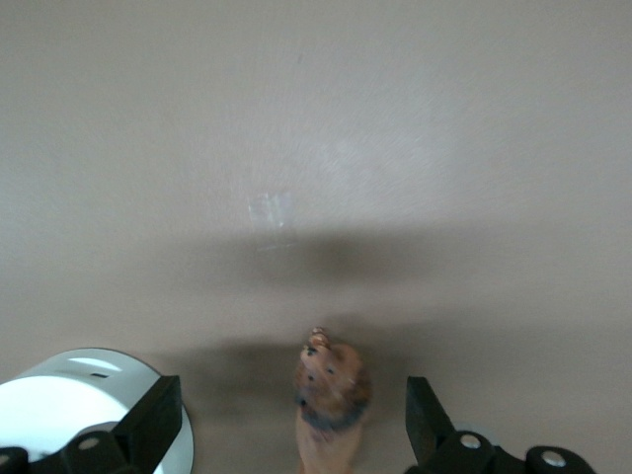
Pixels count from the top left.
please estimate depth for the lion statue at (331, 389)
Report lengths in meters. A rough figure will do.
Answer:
I'd say 0.16 m.
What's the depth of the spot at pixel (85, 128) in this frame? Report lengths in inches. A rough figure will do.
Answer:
I'd say 8 in.
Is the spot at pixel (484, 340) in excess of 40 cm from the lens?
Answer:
No.
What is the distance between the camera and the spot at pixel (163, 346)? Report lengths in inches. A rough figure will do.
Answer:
About 9 in from the camera.
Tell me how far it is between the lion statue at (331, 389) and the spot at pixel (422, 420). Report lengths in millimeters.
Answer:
The distance is about 49 mm.
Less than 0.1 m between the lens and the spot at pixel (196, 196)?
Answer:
No.
